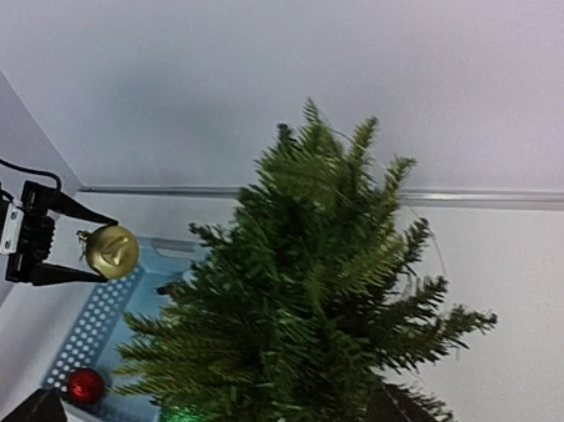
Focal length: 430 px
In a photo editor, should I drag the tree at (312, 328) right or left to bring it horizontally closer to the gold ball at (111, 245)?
left
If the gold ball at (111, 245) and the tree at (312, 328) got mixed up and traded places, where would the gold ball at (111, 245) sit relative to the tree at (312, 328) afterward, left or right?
right
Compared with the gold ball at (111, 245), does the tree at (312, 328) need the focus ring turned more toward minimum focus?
yes
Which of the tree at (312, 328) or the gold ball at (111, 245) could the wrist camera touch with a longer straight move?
the gold ball
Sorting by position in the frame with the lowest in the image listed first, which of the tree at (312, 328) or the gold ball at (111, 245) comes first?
the tree
